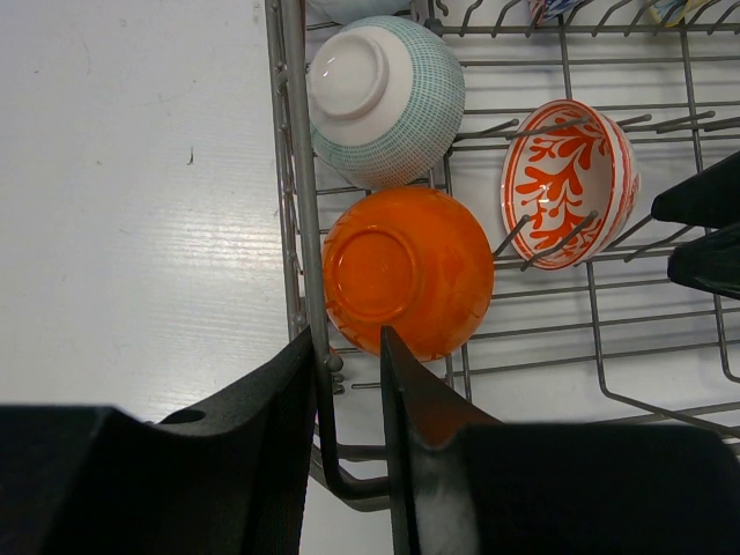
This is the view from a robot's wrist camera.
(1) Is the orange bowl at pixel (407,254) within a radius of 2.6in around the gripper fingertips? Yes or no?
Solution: No.
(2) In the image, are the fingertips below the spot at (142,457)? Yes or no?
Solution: No.
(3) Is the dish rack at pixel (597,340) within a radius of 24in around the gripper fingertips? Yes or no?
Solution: Yes.
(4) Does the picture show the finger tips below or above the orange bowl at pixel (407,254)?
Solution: Below.
